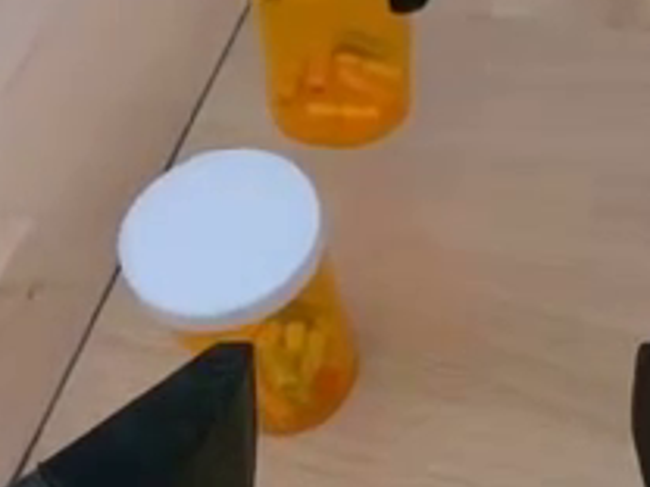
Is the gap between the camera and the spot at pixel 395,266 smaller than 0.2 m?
no
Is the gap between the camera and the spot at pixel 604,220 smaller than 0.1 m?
no
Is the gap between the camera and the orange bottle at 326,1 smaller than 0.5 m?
yes
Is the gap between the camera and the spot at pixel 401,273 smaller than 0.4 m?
yes
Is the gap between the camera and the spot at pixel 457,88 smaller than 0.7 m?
yes
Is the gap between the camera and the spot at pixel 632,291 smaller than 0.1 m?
no
